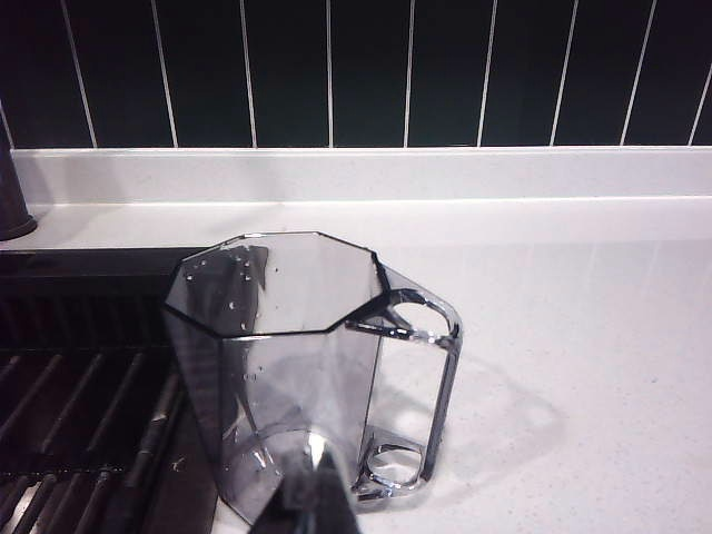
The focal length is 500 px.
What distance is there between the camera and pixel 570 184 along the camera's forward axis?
544mm

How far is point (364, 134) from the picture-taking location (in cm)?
51.7

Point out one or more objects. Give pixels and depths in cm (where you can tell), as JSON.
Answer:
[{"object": "clear faceted mug", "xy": [290, 356]}, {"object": "ribbed black rack", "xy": [77, 401], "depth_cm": 36.0}]

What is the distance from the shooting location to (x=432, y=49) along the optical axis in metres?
0.48

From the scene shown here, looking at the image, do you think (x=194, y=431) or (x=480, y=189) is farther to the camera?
(x=480, y=189)

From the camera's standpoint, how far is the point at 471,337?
325mm

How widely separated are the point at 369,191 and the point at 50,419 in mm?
341

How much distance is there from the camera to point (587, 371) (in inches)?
11.71

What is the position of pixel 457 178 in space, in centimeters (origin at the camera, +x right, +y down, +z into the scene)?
(10.0, -9.1, 53.2)

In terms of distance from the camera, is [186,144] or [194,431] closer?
[194,431]

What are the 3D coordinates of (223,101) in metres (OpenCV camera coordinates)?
(-0.135, -0.159, 0.492)

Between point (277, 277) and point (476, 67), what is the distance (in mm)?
374

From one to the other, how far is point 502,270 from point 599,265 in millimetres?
84

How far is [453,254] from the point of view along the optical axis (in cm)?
43.4

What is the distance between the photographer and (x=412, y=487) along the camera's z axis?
22.4 cm

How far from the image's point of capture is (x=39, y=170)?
0.50m

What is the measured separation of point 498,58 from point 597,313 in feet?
0.90

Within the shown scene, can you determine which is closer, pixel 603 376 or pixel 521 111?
pixel 603 376
